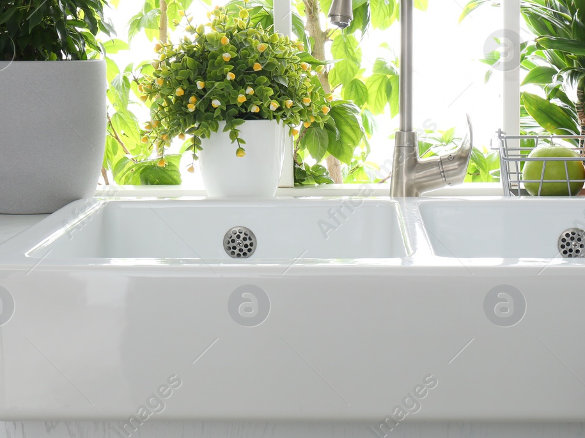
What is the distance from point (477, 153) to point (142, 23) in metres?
1.08

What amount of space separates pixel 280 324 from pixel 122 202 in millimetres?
566

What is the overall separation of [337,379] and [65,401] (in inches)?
10.7

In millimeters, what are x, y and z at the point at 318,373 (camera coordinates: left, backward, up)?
(-27, -751, -152)

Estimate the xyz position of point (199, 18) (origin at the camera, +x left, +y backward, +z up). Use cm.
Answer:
(27, -217, 58)

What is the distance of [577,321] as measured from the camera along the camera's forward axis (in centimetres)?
72

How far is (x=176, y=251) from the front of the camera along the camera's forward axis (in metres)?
1.24

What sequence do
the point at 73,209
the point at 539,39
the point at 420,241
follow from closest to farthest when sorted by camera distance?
1. the point at 420,241
2. the point at 73,209
3. the point at 539,39

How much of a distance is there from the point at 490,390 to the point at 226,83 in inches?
29.7

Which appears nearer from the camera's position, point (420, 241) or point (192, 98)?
point (420, 241)

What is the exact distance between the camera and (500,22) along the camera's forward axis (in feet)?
4.74

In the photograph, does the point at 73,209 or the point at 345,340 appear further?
the point at 73,209

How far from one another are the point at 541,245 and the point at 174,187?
784mm

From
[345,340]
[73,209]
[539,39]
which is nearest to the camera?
[345,340]

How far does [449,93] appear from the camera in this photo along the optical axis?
223 centimetres

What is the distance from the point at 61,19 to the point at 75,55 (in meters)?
0.07

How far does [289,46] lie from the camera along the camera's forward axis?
1371 mm

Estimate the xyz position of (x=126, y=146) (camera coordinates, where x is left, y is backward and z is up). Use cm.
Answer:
(45, -211, 20)

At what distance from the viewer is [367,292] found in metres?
0.74

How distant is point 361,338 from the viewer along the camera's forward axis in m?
0.74

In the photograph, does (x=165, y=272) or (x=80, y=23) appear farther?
(x=80, y=23)

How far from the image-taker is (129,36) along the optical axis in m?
2.11

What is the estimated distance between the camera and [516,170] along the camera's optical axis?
1.30m
